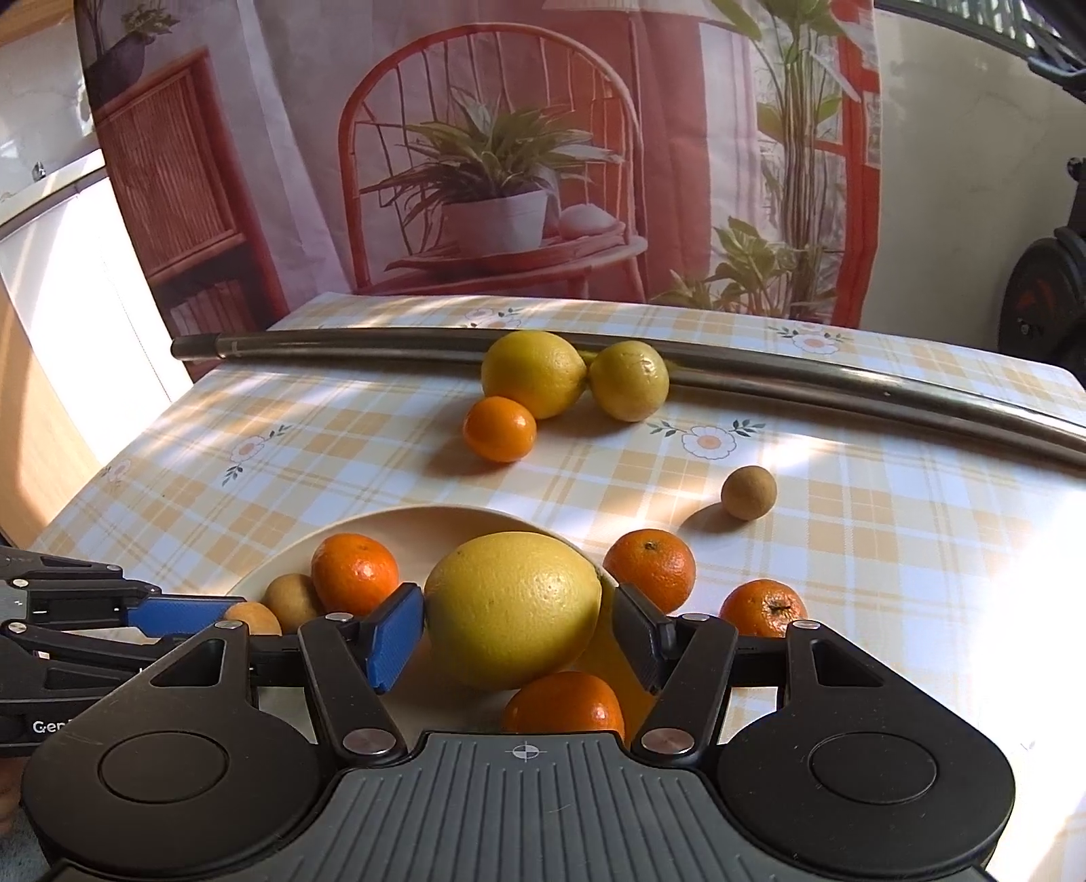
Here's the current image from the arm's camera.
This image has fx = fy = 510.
(1) To carry something from the metal tube at pixel column 849, row 384 over to the large yellow citrus at pixel column 513, row 608, which direction in the camera image does the arm travel, left or right?
Solution: left
(2) To crop this photo so the large yellow citrus at pixel column 513, row 608 stays in but the metal tube at pixel column 849, row 384 is cut off, which side should I trim from, left or right?
Solution: right
(3) Adding atmospheric haze in post, where far objects fade toward gray, which of the large yellow citrus at pixel column 513, row 608 or the metal tube at pixel column 849, row 384 would keep more of its original color?
Solution: the large yellow citrus
